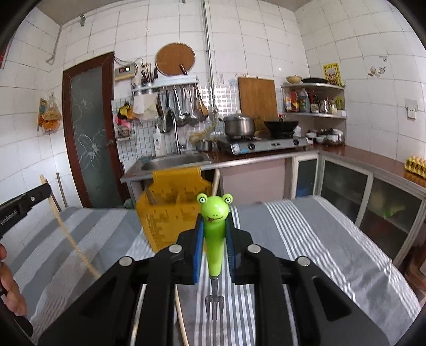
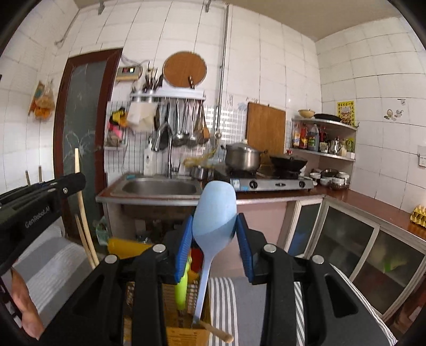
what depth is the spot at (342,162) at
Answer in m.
The depth is 1.38 m.
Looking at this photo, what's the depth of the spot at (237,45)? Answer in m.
Roughly 1.23 m from the viewpoint.
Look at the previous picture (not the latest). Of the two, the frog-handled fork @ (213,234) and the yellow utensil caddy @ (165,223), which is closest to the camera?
The closer one is the frog-handled fork.
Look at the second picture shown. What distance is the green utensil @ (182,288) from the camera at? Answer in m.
That's 0.16 m.
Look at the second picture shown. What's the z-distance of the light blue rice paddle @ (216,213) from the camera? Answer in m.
Roughly 0.12 m from the viewpoint.
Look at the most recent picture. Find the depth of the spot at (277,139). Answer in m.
It's 1.49 m away.
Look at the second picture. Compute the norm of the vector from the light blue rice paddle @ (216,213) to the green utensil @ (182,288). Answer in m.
My estimate is 0.12 m.
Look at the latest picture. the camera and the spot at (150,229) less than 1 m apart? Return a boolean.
false
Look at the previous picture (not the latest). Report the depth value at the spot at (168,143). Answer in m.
The camera is 1.40 m from the spot at (168,143).
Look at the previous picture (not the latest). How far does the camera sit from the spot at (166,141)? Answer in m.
It's roughly 1.39 m from the lens.
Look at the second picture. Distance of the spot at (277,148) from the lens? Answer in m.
Its depth is about 1.51 m.
